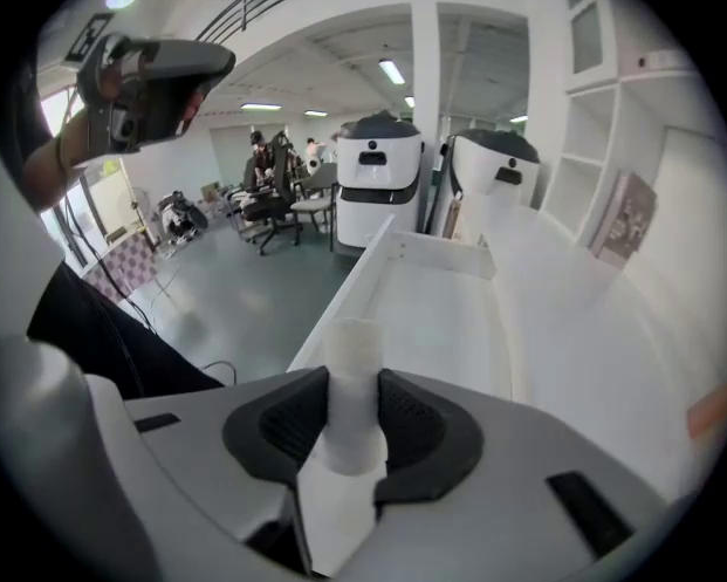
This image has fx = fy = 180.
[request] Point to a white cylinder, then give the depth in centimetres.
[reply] [352, 353], 10 centimeters
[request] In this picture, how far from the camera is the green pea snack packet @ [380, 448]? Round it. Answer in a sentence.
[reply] I don't see the green pea snack packet anywhere in the frame.
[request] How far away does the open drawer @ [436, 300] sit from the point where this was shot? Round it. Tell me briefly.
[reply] Looks like 36 centimeters.
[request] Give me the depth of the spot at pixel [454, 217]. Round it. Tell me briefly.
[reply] Around 74 centimeters.
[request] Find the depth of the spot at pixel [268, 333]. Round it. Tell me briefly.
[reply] Roughly 113 centimeters.
